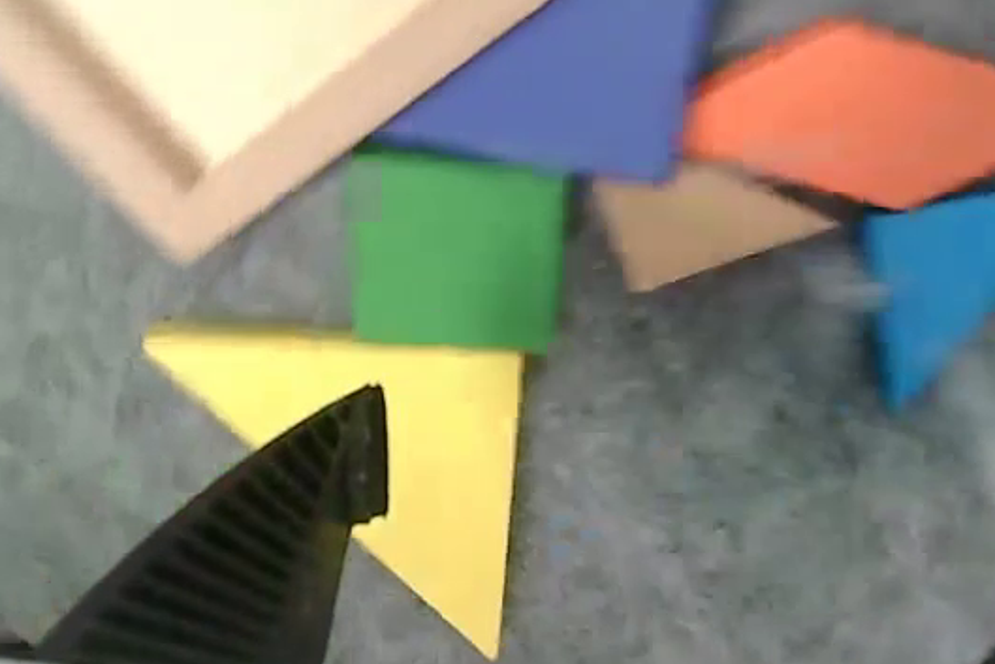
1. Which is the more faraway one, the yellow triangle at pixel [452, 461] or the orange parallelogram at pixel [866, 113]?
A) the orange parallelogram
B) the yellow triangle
B)
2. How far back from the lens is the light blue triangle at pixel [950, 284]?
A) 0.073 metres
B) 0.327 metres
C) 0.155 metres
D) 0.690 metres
C)
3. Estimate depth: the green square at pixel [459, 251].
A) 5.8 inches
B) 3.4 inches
A)
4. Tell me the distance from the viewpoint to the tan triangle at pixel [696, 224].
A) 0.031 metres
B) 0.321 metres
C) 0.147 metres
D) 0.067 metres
C)
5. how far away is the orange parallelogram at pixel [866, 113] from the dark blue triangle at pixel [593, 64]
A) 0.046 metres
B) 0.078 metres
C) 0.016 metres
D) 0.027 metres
A)
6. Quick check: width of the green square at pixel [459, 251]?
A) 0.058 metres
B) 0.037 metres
B)
